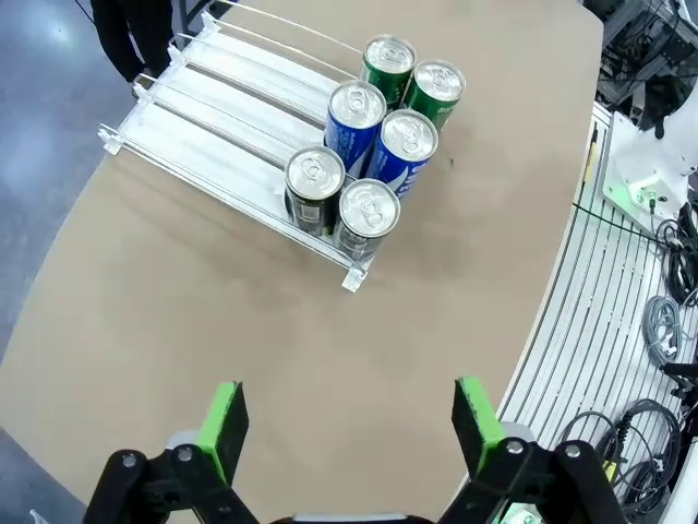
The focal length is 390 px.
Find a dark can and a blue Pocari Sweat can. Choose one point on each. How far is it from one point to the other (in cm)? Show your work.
Dark can: at (313, 168), depth ≈ 33.4 cm
Blue Pocari Sweat can: at (357, 103), depth ≈ 33.2 cm
Gap across the image ≈ 7.2 cm
Depth gap = 33.4 - 33.2 = 0.2 cm
Straight-line distance = sqrt(gap across the image^2 + depth gap^2) = sqrt(7.2^2 + 0.2^2) = 7.2 cm
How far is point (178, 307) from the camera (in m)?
0.418
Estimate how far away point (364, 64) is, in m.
0.348
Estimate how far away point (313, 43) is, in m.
0.504
